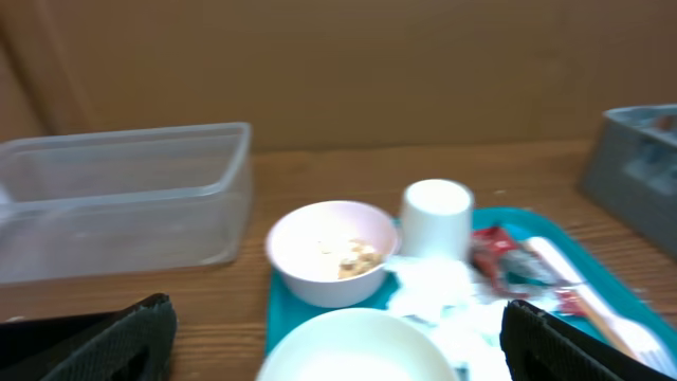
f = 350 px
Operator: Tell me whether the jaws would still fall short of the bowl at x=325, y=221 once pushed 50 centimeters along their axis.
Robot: nope
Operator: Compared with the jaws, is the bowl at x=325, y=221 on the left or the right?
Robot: left
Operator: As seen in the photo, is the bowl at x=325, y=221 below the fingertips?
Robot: nope
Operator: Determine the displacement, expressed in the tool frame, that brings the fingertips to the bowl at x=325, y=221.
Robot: left by 1.5 centimeters / down by 11.9 centimeters / forward by 24.6 centimeters
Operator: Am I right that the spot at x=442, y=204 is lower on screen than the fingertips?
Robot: nope
